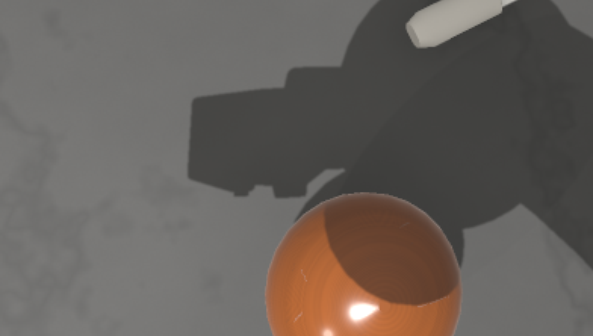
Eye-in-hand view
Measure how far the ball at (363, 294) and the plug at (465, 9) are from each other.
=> 0.126 m
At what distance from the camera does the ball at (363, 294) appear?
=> 0.212 m
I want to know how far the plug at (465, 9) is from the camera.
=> 0.272 m
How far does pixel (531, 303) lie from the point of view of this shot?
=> 0.284 m
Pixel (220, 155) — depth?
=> 0.276 m
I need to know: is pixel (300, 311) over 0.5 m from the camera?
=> no
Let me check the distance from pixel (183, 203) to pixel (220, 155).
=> 0.022 m
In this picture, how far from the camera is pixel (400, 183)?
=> 0.281 m
